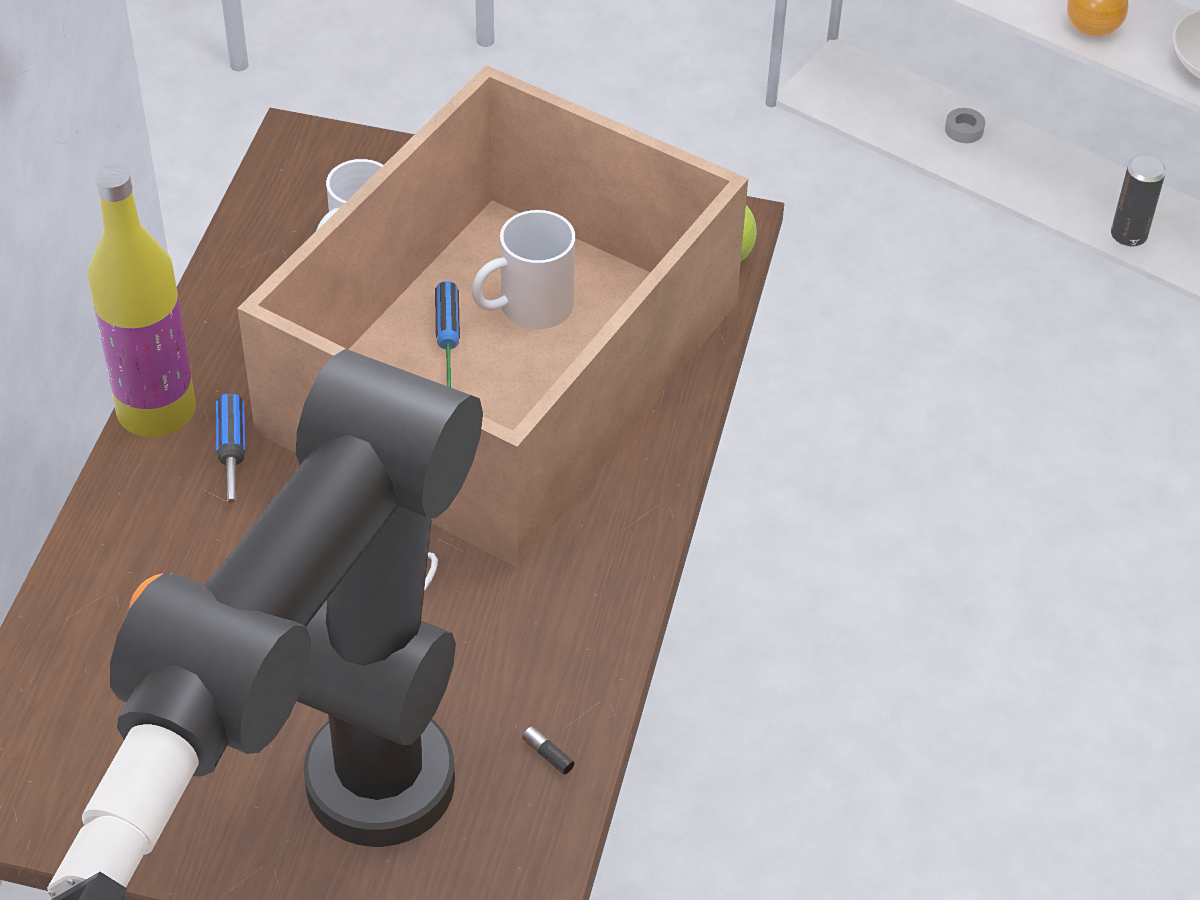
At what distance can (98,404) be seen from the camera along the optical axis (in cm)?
262.0

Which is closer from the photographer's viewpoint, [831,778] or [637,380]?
[637,380]

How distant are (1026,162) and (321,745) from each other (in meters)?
1.843

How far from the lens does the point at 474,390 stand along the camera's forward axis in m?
2.244

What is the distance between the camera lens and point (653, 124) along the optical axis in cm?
347.6

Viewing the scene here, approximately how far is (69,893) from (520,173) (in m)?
1.083

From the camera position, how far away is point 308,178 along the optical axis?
2.437 metres

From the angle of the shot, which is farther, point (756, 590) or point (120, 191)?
point (756, 590)

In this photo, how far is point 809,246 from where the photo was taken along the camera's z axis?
130.48 inches

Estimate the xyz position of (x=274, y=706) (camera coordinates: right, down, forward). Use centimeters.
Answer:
(-22.4, 17.7, 159.7)

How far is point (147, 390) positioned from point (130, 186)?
0.749ft

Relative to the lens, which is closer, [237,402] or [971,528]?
[237,402]

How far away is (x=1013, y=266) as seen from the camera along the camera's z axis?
329.6cm

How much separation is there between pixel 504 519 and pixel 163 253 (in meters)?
0.388

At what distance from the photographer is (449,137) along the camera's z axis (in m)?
2.271

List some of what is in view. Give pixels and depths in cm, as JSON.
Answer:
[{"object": "mug", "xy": [533, 270], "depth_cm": 223.6}, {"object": "screwdriver", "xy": [447, 320], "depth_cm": 227.3}]

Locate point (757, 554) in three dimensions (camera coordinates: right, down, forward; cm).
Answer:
(20.0, 13.3, 295.0)

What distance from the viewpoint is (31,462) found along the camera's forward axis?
2460 millimetres
